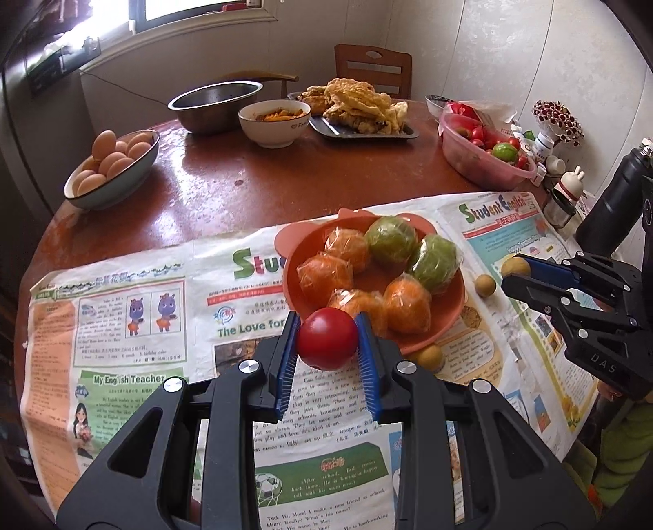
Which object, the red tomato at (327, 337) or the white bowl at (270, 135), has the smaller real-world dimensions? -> red tomato
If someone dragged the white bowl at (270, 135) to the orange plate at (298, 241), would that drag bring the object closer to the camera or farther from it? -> closer
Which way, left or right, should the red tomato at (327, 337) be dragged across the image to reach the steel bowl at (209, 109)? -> left
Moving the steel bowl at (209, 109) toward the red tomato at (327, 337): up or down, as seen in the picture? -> down
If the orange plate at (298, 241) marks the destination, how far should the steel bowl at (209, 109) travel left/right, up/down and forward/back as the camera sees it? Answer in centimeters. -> right by 16.8, down by 23.2, back by 11.5
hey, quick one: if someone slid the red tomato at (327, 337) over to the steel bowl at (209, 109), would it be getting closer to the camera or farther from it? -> farther
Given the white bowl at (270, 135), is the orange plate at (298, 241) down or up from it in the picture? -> down
